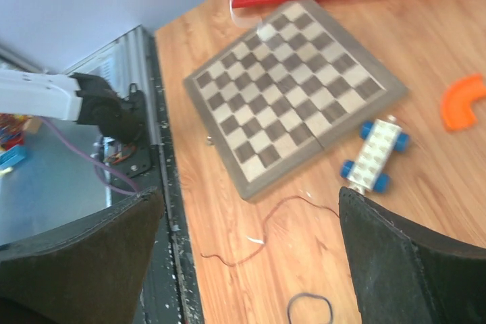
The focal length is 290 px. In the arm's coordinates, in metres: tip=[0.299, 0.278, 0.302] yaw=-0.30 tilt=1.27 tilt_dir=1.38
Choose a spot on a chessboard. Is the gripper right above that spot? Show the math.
Chessboard: at (288, 90)
Going straight down, the gripper lands at: (322, 246)
Offset right in the image ≈ -0.033 m
Offset up in the image ≈ 0.244 m
Image right, in the arm's axes = (cos(yaw), sin(yaw)) = (cos(-0.30), sin(-0.30)) = (0.955, -0.296)
Image up, in the arm's axes = (-sin(yaw), cos(yaw)) = (0.296, 0.955)
Move = offset right × image right + offset up × image up = -0.033 × (0.955, -0.296) + 0.244 × (0.296, 0.955) = (0.041, 0.243) m
New position = tip + move = (0.299, 0.278) + (0.041, 0.243) = (0.340, 0.521) m
Distance to move = √(0.041² + 0.243²) = 0.246 m
Lined up (within 0.02 m)? 0.246 ≥ 0.02, so no
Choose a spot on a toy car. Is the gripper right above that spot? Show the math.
Toy car: at (386, 138)
Going straight down, the gripper lands at: (322, 246)
Offset right in the image ≈ 0.100 m
Offset up in the image ≈ 0.134 m
Image right, in the arm's axes = (cos(yaw), sin(yaw)) = (cos(-0.30), sin(-0.30)) = (0.955, -0.296)
Image up, in the arm's axes = (-sin(yaw), cos(yaw)) = (0.296, 0.955)
Move = offset right × image right + offset up × image up = 0.100 × (0.955, -0.296) + 0.134 × (0.296, 0.955) = (0.135, 0.098) m
New position = tip + move = (0.299, 0.278) + (0.135, 0.098) = (0.434, 0.376) m
Distance to move = √(0.135² + 0.098²) = 0.167 m
Lined up (within 0.02 m)? 0.167 ≥ 0.02, so no
